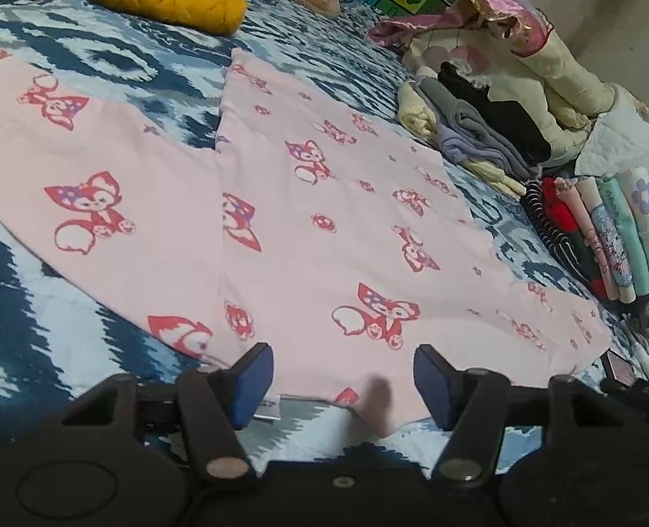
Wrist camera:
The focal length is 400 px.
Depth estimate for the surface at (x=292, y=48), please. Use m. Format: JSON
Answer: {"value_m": 0.510}
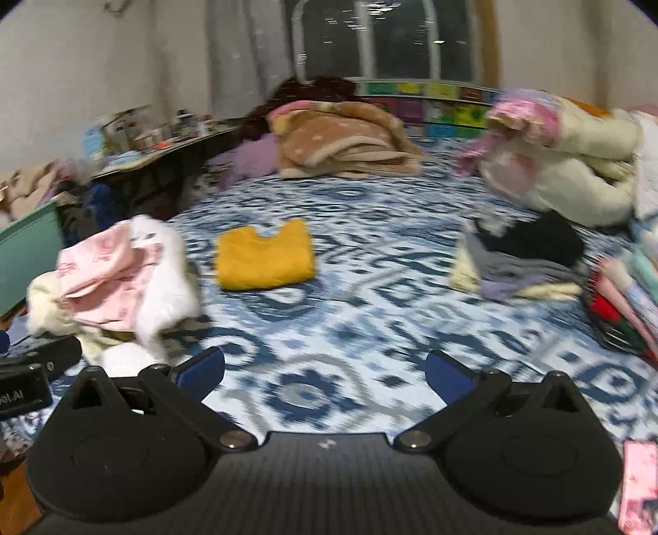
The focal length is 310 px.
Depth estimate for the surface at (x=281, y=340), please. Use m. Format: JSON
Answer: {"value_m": 0.448}
